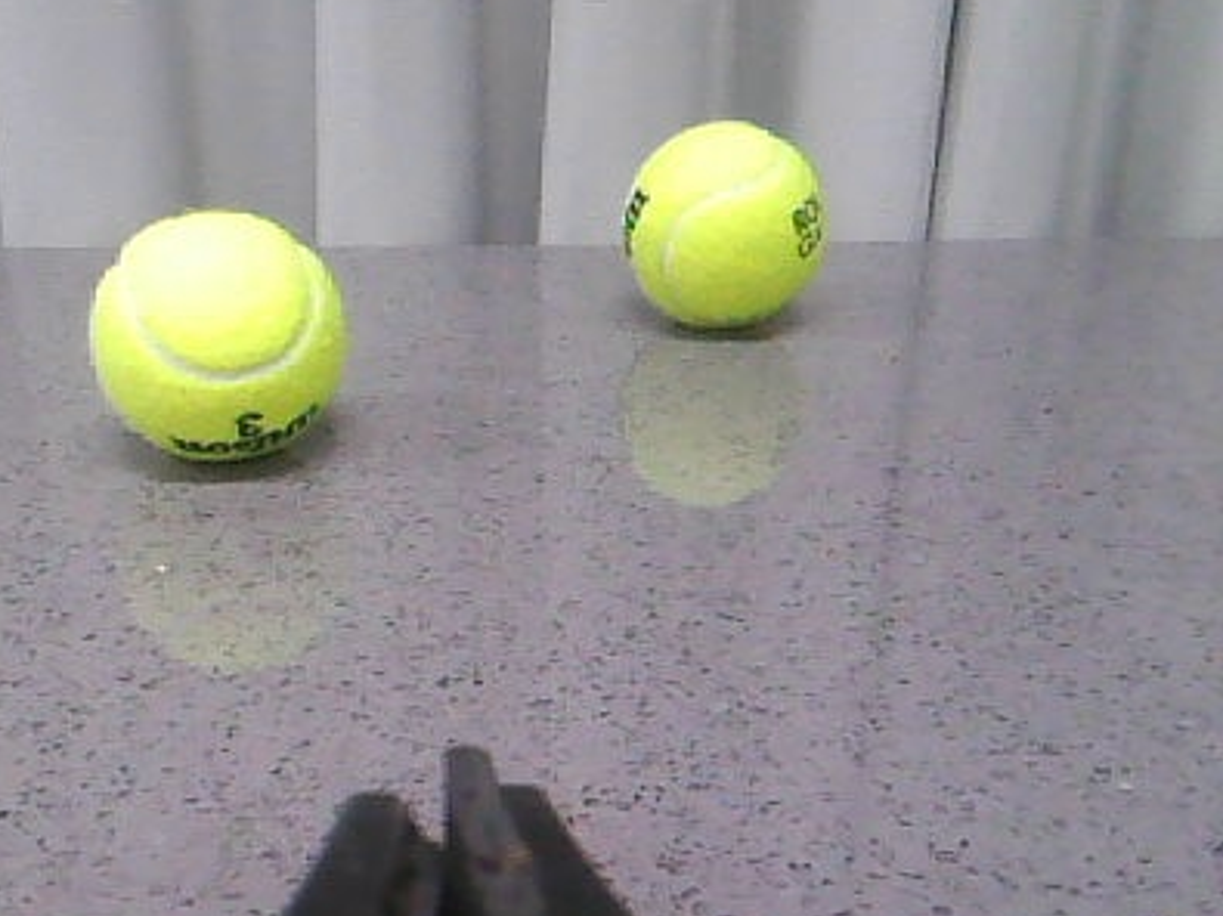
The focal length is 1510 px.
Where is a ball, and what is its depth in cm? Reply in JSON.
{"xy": [218, 317], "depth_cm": 38.3}
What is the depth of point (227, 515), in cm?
38.6
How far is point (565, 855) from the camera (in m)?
0.108
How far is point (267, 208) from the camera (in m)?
0.655
